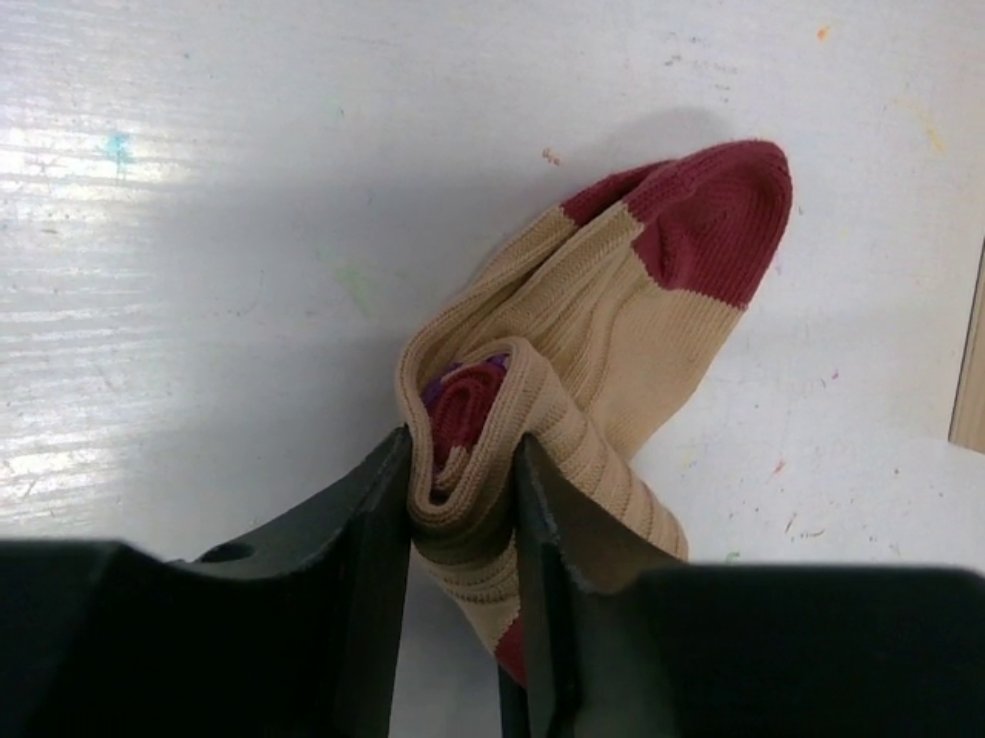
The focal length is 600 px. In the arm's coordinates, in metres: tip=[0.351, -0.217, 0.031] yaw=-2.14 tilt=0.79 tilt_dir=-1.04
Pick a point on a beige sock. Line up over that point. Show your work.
Beige sock: at (616, 325)
Where the gripper would land: (466, 444)
Error right in the image ~ 0.049 m
Error up in the image ~ 0.027 m
Image right, in the arm's axes = (cos(yaw), sin(yaw)) = (cos(-2.14), sin(-2.14)) = (-0.539, -0.842)
Image up, in the arm's axes = (-sin(yaw), cos(yaw)) = (0.842, -0.539)
Move = error right * image right + error up * image up = 0.049 * (-0.539, -0.842) + 0.027 * (0.842, -0.539) = (-0.004, -0.056) m
Target = tip + move = (0.351, -0.217) + (-0.004, -0.056) = (0.347, -0.273) m
Distance to move = sqrt((-0.004)**2 + (-0.056)**2) = 0.056 m
Lined up before the move (within 0.02 m)? 0.056 >= 0.02, so no
